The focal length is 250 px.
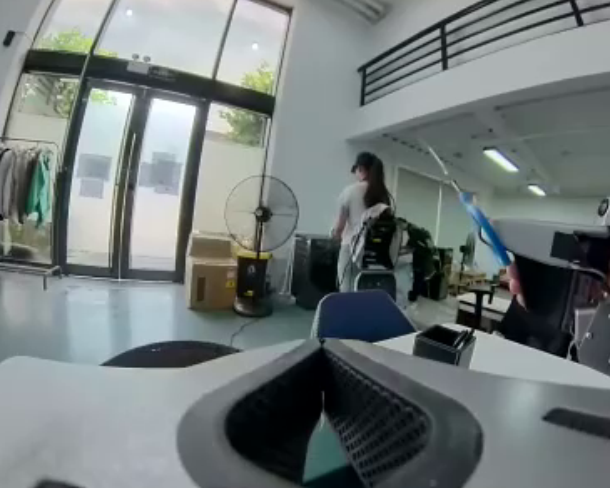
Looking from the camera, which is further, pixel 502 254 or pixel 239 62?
pixel 239 62

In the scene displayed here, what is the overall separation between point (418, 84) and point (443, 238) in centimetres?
393.8

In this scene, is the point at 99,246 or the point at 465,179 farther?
the point at 465,179

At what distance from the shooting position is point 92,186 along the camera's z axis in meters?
2.627

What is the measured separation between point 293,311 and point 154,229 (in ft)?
6.845

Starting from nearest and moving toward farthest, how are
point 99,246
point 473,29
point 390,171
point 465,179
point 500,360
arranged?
point 500,360 → point 473,29 → point 99,246 → point 390,171 → point 465,179

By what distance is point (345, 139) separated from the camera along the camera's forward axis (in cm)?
385.2

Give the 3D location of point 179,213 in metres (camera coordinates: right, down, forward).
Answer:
(-1.685, -0.389, 3.190)

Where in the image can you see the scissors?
(485, 231)

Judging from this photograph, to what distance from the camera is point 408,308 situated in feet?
13.510

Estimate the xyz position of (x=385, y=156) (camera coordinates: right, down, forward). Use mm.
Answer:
(1475, -1604, 4298)

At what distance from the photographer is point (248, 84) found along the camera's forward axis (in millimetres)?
3274

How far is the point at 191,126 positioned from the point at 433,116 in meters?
3.144

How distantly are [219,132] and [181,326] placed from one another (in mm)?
2555

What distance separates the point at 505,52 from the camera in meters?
1.572

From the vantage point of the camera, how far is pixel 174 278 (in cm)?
328.9

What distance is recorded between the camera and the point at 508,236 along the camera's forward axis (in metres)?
0.178

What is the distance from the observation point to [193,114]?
302.9 cm
